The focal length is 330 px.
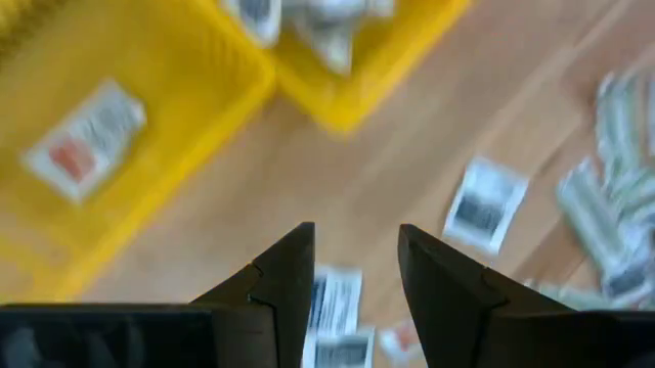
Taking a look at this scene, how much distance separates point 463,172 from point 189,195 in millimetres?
176

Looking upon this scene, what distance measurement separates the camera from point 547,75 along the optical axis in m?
0.23

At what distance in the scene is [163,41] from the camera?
0.572 ft

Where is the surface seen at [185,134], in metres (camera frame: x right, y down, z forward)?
(-0.080, -0.030, 0.183)

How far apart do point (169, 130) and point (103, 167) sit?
0.128 feet

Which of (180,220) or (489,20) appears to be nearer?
(180,220)

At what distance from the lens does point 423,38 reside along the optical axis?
14.8 cm

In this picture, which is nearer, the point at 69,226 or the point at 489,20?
the point at 69,226

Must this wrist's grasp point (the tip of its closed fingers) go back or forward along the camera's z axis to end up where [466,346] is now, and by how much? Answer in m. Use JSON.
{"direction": "back", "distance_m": 0.044}

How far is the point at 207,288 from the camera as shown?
7.97 inches

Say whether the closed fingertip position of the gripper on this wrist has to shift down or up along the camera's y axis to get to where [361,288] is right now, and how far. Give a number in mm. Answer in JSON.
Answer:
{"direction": "down", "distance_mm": 49}

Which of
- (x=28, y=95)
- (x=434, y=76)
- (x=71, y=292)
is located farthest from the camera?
(x=434, y=76)

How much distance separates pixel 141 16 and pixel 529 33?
0.24 metres

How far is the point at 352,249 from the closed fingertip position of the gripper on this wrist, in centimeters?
11.0

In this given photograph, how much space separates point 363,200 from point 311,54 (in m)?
0.09

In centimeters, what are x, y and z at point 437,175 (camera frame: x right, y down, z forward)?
(7.2, -0.8, 22.2)

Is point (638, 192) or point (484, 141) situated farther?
point (638, 192)

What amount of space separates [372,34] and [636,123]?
0.713 ft

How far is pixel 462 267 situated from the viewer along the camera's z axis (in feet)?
0.24

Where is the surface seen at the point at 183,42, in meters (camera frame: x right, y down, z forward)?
(-0.078, -0.078, 0.176)

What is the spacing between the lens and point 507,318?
0.05 m

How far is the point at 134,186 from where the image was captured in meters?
0.18

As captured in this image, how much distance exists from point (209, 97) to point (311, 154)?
2.61 inches

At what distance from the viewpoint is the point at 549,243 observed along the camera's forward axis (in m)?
0.25

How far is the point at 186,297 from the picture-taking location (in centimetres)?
20.1

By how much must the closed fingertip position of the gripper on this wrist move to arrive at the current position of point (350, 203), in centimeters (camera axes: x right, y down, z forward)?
(0.3, -0.9, 10.3)

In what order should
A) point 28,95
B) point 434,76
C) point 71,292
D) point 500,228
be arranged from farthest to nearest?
1. point 500,228
2. point 434,76
3. point 28,95
4. point 71,292
